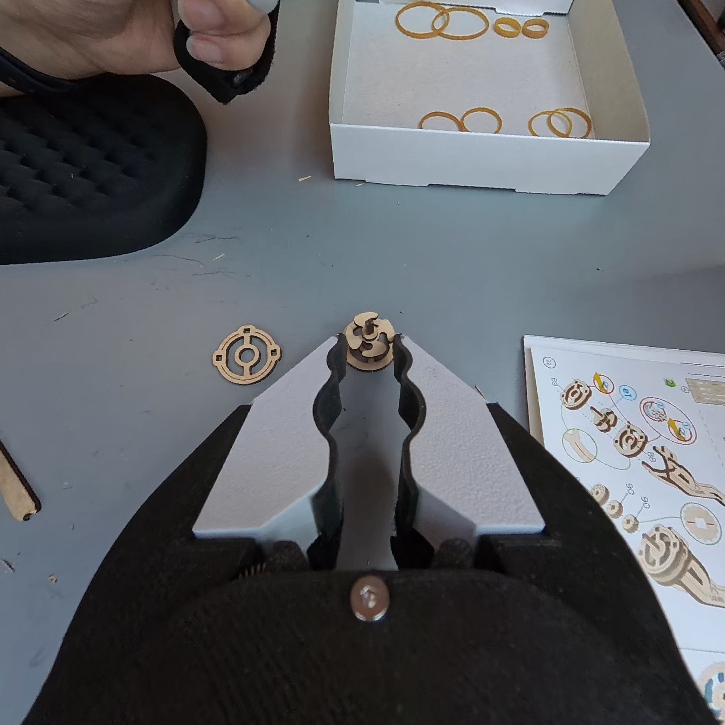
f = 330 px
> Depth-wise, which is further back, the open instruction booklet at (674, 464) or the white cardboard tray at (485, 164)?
the white cardboard tray
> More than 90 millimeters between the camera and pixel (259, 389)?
yes
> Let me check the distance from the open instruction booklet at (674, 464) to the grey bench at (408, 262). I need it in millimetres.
About 154 millimeters apart.
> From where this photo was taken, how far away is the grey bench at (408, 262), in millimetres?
185 millimeters.
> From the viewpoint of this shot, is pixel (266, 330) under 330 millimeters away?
yes
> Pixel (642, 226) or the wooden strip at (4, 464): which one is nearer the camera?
The wooden strip at (4, 464) is nearer.
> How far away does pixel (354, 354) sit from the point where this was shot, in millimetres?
165 millimeters.
